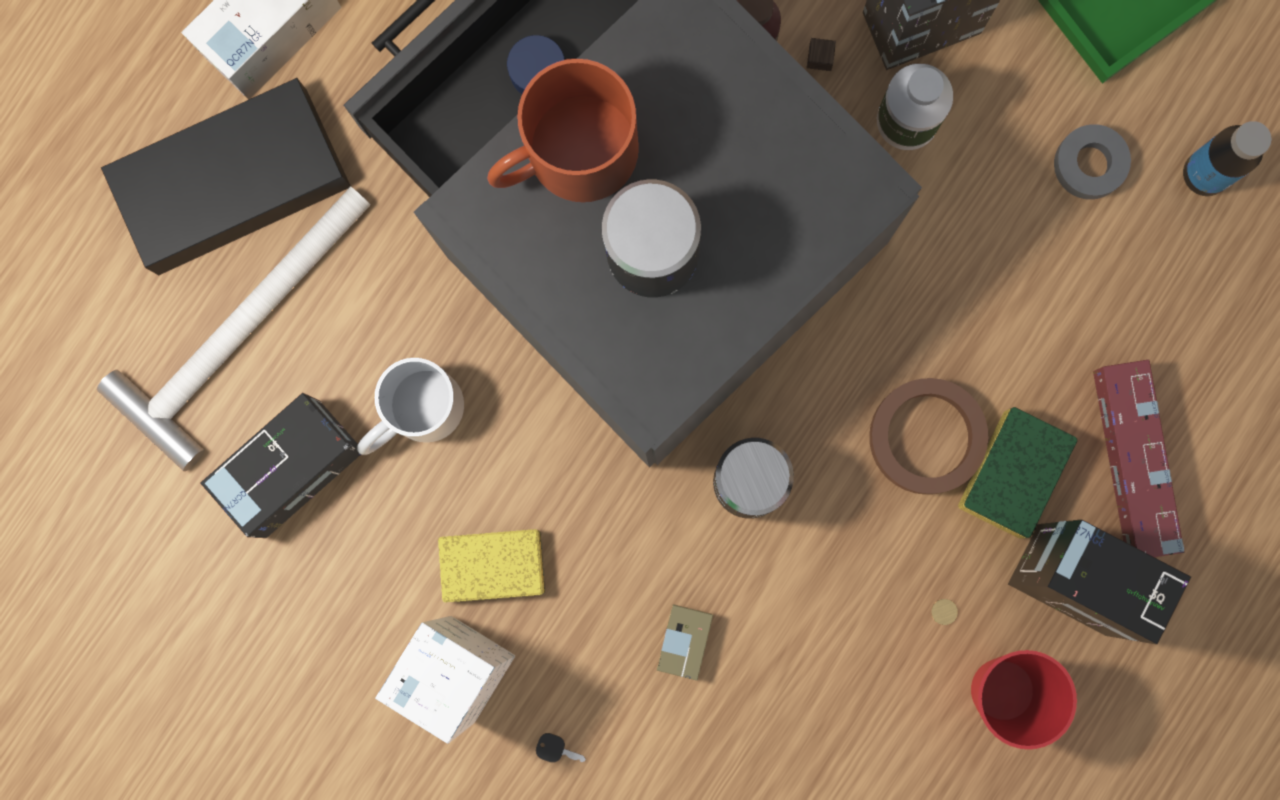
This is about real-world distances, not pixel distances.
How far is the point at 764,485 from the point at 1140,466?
0.35 m

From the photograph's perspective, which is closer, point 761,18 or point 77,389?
point 761,18

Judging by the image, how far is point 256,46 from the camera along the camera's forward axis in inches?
63.41

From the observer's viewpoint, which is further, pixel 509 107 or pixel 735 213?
pixel 509 107

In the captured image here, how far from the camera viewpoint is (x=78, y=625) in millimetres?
1643

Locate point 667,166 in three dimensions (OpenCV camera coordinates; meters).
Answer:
(0.022, -0.188, 1.452)

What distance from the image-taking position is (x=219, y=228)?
5.340 feet

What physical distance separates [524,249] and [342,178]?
0.27 metres

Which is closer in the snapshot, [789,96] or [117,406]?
[789,96]

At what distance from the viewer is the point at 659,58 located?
4.790 feet

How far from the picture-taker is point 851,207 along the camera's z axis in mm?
1446

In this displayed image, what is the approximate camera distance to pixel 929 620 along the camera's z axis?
162.8cm

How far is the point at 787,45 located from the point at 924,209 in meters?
0.20

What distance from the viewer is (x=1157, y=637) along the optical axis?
1.45 meters

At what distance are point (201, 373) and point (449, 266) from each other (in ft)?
0.81

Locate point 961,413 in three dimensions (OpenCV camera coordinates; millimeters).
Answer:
(293, 12, 1638)

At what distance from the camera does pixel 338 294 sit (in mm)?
1666

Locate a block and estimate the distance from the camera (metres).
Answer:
(821, 54), 1.654 metres
